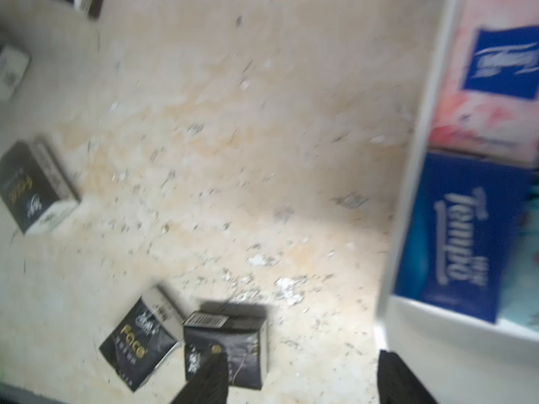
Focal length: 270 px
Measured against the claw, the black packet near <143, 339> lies left.
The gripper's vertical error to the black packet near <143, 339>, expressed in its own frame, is 0.091 m down.
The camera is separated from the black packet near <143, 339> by 0.215 m.
